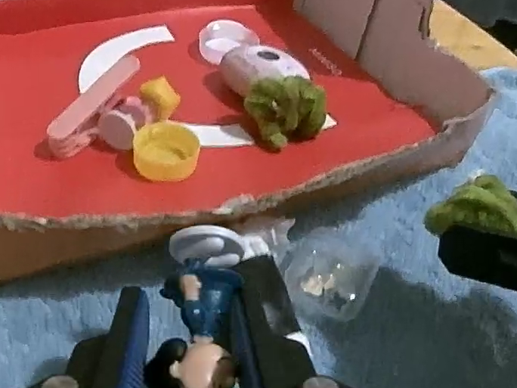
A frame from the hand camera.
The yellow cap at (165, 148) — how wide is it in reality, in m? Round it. 0.03 m
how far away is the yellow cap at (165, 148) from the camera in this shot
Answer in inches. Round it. 8 in
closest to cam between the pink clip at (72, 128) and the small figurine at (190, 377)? the small figurine
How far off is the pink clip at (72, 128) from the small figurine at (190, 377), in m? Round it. 0.14 m
